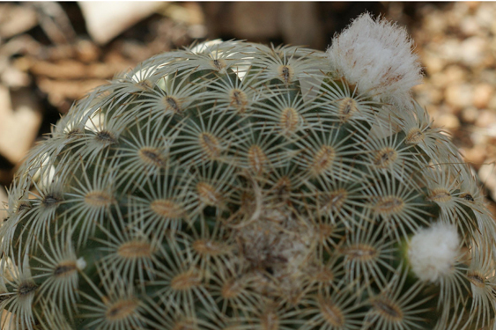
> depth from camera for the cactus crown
The cactus crown has a depth from the camera of 0.086 metres.
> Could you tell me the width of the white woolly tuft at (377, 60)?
The width across the white woolly tuft at (377, 60) works out to 0.012 metres.
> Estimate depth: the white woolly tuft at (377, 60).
The z-distance from the camera to the white woolly tuft at (377, 60) is 0.095 metres.
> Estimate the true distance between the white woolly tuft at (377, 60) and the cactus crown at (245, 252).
Measured in 3D, the distance from the white woolly tuft at (377, 60) to the cactus crown at (245, 252) is 0.030 metres.
